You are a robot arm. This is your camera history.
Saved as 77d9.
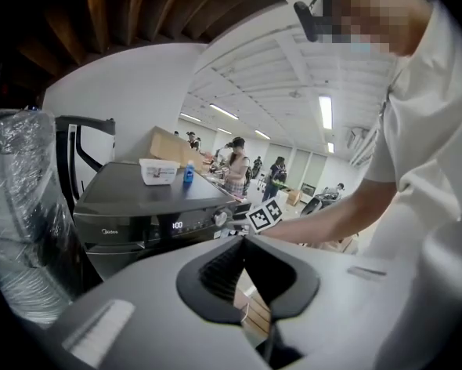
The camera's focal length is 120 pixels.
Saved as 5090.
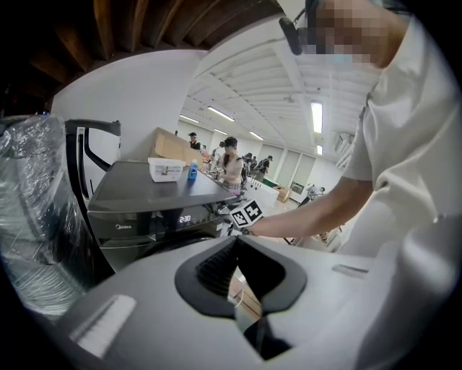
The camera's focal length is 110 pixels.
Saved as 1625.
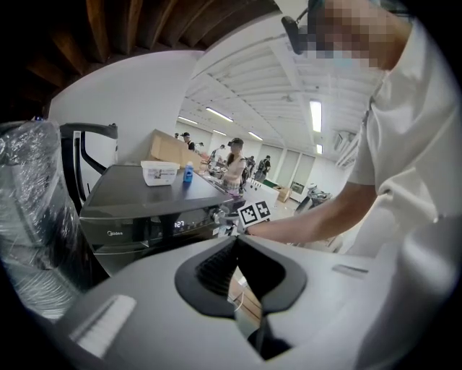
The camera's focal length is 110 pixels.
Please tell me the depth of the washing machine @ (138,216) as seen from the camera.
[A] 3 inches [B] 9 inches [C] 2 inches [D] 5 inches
B
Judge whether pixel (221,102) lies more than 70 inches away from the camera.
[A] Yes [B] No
A
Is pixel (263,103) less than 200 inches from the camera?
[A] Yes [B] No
A
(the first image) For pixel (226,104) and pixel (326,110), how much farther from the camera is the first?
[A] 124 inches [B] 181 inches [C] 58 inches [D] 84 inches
D
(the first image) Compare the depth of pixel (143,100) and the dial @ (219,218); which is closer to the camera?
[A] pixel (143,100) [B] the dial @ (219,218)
B
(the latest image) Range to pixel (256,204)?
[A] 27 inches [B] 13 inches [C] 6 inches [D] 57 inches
B
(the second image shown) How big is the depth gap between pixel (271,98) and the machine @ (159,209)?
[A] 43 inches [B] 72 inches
B
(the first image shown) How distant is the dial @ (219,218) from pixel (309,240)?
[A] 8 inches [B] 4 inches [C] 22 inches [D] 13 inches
D
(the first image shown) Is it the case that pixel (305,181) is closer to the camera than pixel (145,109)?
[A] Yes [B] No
B
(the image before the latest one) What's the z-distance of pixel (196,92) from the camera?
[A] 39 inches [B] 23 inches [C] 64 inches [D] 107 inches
D
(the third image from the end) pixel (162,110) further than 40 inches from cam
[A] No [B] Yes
B
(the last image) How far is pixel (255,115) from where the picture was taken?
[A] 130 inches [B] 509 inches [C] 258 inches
A
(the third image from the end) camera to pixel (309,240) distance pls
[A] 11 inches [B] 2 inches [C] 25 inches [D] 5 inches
A
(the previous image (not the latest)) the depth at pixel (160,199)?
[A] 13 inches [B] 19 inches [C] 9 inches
A
